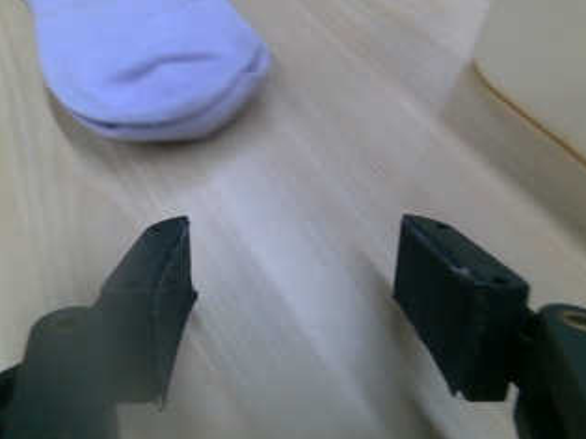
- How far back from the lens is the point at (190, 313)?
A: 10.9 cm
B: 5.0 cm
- A
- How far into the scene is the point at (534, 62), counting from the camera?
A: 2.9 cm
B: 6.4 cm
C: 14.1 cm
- C
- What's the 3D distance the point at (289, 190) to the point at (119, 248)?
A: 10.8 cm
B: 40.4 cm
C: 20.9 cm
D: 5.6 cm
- D
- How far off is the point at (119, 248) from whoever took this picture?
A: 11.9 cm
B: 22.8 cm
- A
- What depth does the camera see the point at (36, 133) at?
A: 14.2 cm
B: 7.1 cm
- A
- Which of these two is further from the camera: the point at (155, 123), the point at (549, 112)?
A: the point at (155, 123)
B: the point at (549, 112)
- B
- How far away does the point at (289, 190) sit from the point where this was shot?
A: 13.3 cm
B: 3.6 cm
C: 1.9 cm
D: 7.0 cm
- A
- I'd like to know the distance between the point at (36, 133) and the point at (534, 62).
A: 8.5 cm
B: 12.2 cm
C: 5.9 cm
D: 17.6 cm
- D
